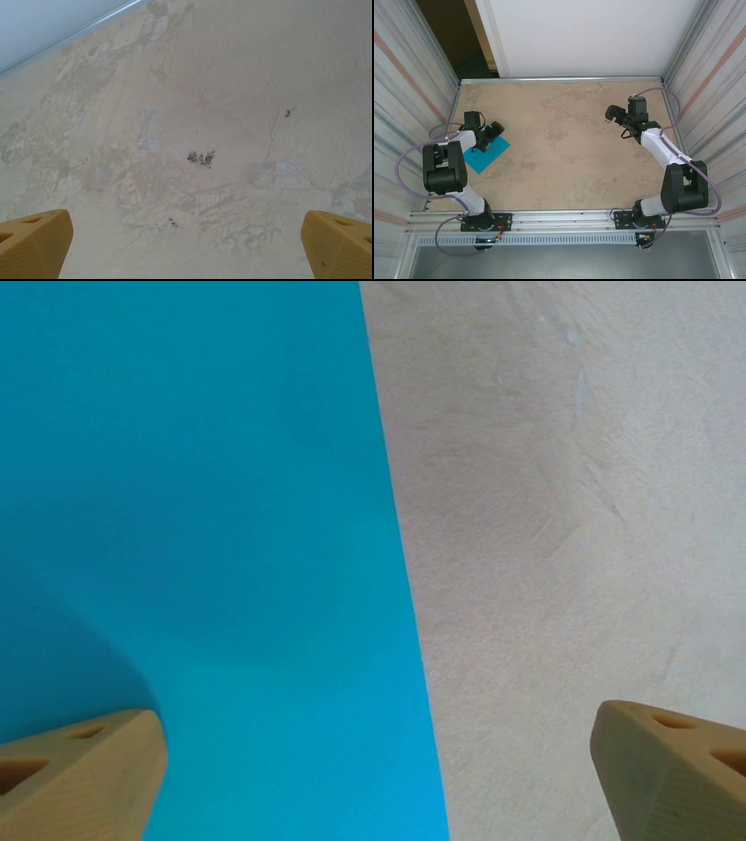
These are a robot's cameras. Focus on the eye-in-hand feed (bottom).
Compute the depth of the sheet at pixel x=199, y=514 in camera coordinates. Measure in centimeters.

Roughly 9.3 centimeters

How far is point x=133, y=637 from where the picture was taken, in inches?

Roughly 3.6 inches

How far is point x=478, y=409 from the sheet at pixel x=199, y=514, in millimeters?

Roughly 76 millimeters

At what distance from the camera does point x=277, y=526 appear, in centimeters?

Roughly 10.0 centimeters

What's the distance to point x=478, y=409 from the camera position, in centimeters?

Roughly 12.1 centimeters

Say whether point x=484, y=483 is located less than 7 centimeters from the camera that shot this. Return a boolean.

False

